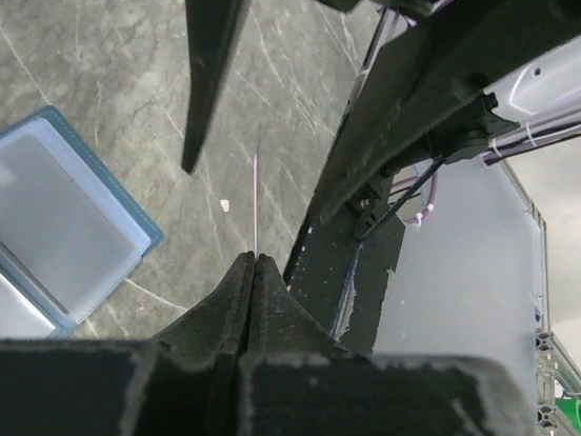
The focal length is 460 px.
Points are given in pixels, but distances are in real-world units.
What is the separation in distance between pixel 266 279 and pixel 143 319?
183 millimetres

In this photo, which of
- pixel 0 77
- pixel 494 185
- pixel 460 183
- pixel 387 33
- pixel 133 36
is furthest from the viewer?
pixel 494 185

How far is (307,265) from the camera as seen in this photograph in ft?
1.277

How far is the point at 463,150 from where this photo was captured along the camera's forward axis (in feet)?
1.369

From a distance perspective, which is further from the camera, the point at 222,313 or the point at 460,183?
the point at 460,183

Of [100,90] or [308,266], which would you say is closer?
[100,90]

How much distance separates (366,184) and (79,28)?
291 mm

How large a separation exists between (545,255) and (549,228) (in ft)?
0.840

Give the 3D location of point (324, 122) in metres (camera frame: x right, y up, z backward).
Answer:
(0.034, 0.097, -0.463)

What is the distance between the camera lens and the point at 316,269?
0.395m

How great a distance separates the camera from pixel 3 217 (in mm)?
227

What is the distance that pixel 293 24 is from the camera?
0.469 meters

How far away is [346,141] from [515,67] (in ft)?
0.217

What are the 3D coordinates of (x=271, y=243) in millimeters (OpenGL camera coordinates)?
(-16, -20, -366)

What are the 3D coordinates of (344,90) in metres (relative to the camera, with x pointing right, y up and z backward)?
(0.060, 0.144, -0.509)

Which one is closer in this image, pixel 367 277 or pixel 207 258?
pixel 207 258

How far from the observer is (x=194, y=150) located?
0.519ft

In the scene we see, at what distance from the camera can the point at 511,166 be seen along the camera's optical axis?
0.885 meters

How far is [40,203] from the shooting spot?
23.5cm

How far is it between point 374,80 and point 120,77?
204mm

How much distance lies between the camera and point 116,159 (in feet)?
0.936

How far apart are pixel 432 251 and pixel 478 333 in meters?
0.133

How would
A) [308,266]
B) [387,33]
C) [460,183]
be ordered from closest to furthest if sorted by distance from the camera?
[308,266]
[387,33]
[460,183]
